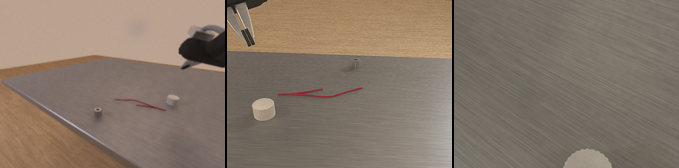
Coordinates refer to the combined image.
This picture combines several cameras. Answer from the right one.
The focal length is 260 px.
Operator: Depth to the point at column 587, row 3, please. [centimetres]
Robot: 32.8 centimetres
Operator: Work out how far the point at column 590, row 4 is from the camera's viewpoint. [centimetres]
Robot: 32.6 centimetres
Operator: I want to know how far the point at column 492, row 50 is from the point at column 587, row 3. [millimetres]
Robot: 133 millimetres
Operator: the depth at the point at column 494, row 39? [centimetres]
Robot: 32.7 centimetres
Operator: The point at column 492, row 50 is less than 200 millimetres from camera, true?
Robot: no
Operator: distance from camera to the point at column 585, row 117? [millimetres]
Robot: 259 millimetres
